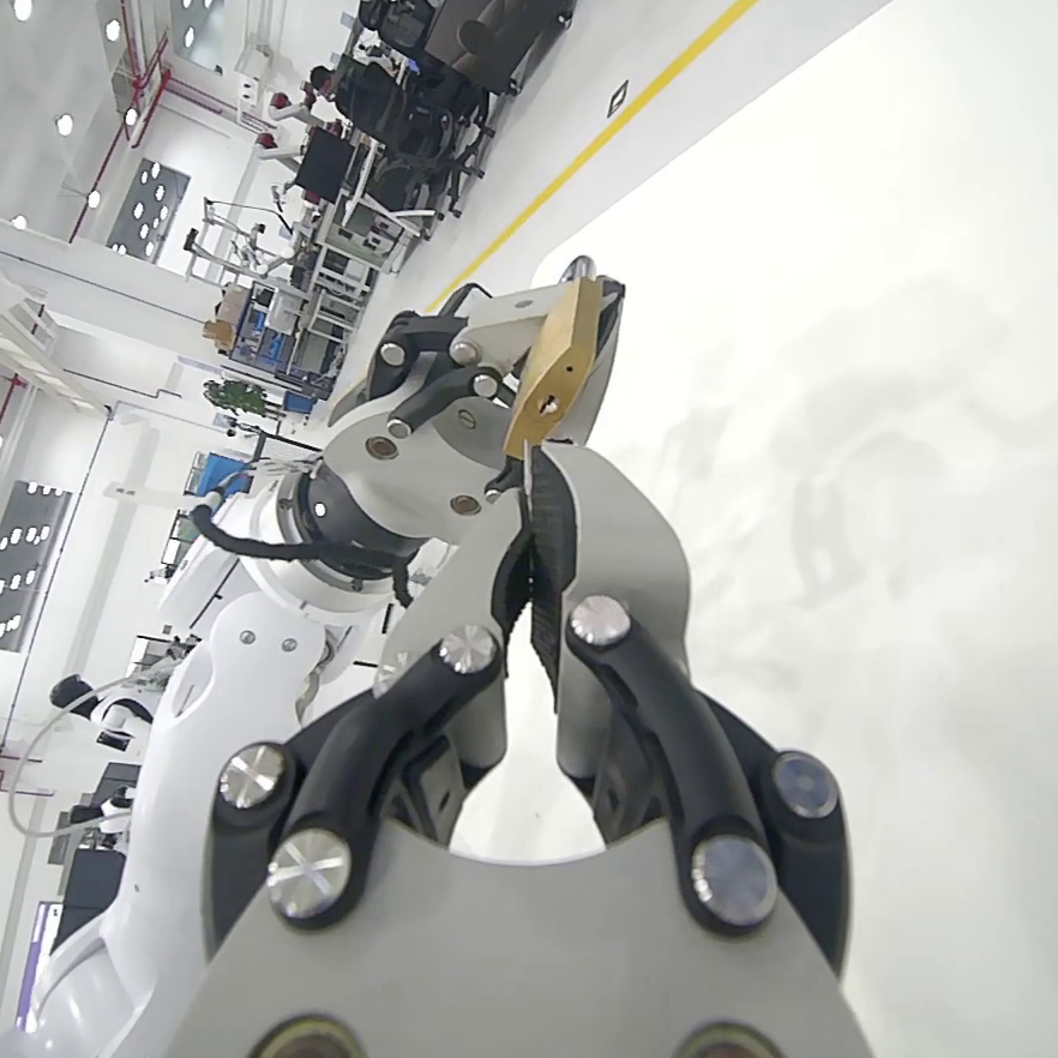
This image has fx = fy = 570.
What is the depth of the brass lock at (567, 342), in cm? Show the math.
True size ~ 5.5 cm
Edge pixels: (525, 453), (591, 279)
Apparent size = sqrt((591 - 525)**2 + (453 - 279)**2) = 186 px
Distance = focal length * true size / apparent size = 570 * 5.5 / 186 = 16.9 cm
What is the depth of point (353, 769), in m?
0.07
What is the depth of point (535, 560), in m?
0.11
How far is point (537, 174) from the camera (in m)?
2.98
